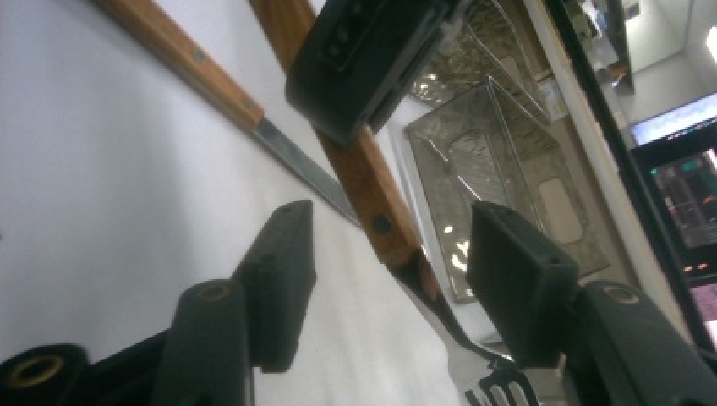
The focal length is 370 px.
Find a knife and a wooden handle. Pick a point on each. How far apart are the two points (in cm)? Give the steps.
Knife: at (175, 48), depth ≈ 14.6 cm
Wooden handle: at (142, 19), depth ≈ 13.9 cm
Offset across the image ≈ 1.2 cm
Depth offset = 14.6 − 13.9 = 0.7 cm
Total distance = √(offset across the image² + depth offset²) = √(1.2² + 0.7²) = 1.4 cm
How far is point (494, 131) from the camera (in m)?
0.26
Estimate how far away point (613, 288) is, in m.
0.07
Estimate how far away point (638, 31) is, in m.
3.24
